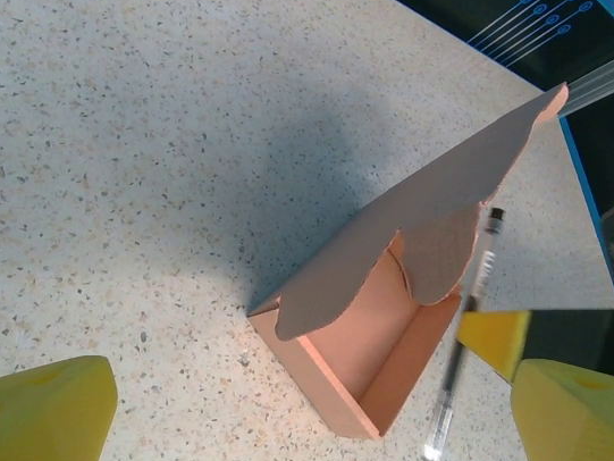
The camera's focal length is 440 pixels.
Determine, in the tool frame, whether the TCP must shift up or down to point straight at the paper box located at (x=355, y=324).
Down.
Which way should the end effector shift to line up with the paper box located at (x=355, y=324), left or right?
Right.
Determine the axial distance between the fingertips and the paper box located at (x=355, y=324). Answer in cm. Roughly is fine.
About 20 centimeters.
